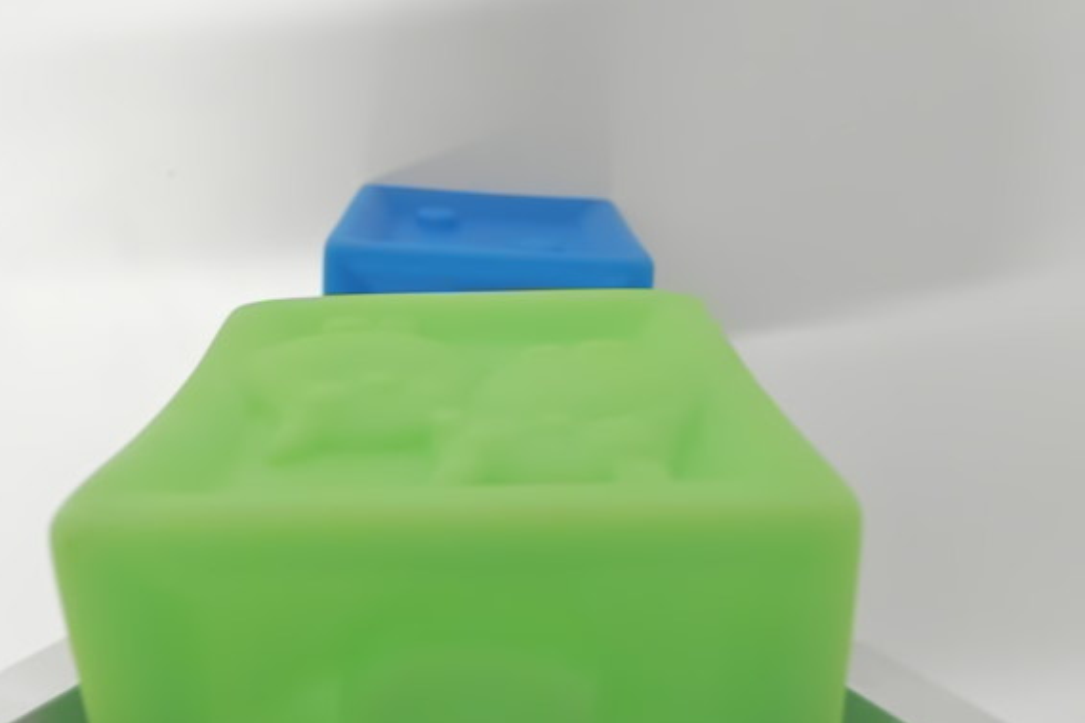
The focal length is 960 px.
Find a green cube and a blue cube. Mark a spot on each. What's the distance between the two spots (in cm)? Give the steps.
Green cube: pixel (468, 533), depth ≈ 7.0 cm
Blue cube: pixel (405, 241), depth ≈ 16.0 cm
Offset in the image plane ≈ 3.1 cm
Depth offset = 16.0 − 7.0 = 9.0 cm
Total distance = √(offset in the image plane² + depth offset²) = √(3.1² + 9.0²) = 9.5 cm
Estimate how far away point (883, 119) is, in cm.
19.7
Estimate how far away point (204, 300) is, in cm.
21.0
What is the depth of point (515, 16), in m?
0.193
